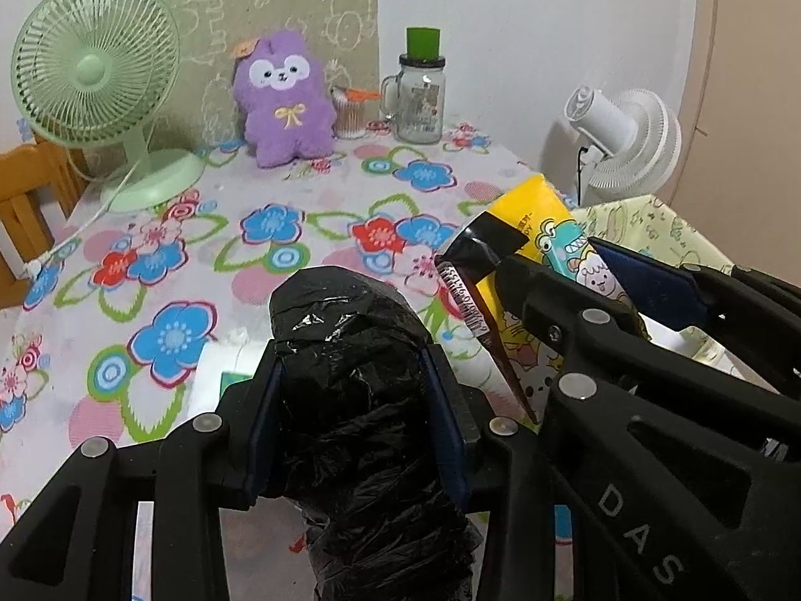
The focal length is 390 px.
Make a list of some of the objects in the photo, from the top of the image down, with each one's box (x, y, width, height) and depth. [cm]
1. purple plush toy: [234, 29, 101, 139], 51.8 cm
2. glass mason jar mug: [380, 55, 66, 89], 55.9 cm
3. white electric fan: [565, 86, 116, 116], 64.8 cm
4. small clear container: [331, 86, 49, 53], 58.8 cm
5. floral storage basket: [572, 196, 161, 174], 29.4 cm

